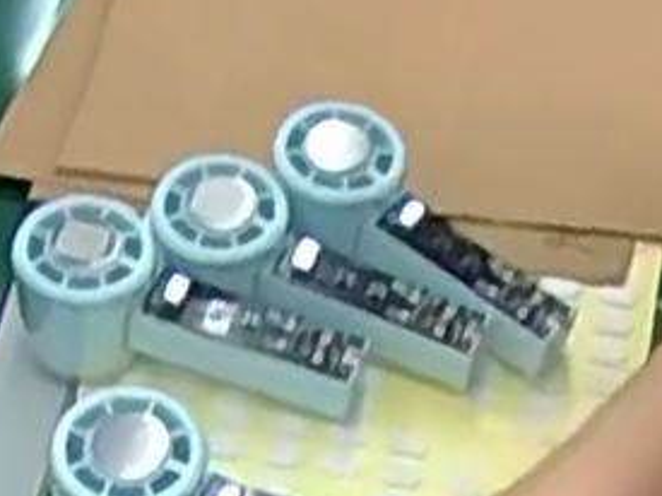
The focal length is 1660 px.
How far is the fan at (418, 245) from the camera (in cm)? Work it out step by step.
Endpoints: (275, 132), (571, 325)
True span ~ 15.1 cm
Apparent span = sqrt((571 - 275)**2 + (325 - 132)**2) = 353 px
Depth = focal length * true span / apparent span = 1660 * 15.1 / 353 = 71.0 cm
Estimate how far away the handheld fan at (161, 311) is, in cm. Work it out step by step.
Endpoints: (17, 293), (364, 347)
True span ~ 14.7 cm
Apparent span = sqrt((364 - 17)**2 + (347 - 293)**2) = 351 px
Depth = focal length * true span / apparent span = 1660 * 14.7 / 351 = 69.5 cm
